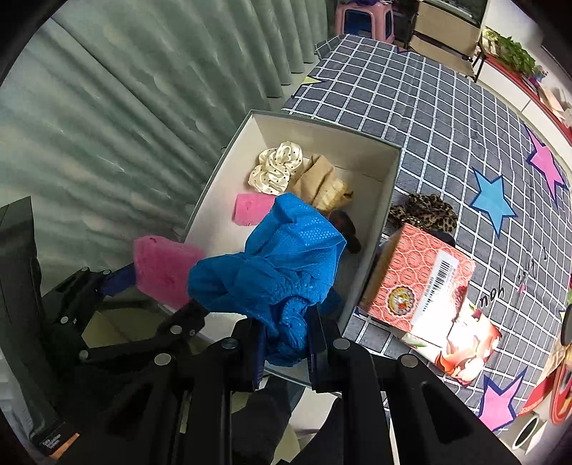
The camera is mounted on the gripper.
[request] Camera-to-leopard scrunchie at pixel x=424, y=213 range? Reply in plain English.
[reply] Looks like 9.4 inches.
[request] how far is it the crumpled blue cloth at pixel x=279, y=272 to the red carton at pixel x=422, y=279
Reply in plain English.
[reply] 4.4 inches or so.
[request] Report the depth value at the point at x=289, y=319. Reply in plain English.
[reply] 3.4 inches, roughly.
[request] dist the leopard scrunchie at pixel x=424, y=213 to the point at x=165, y=82? Reply in plain English.
[reply] It comes to 31.8 inches.
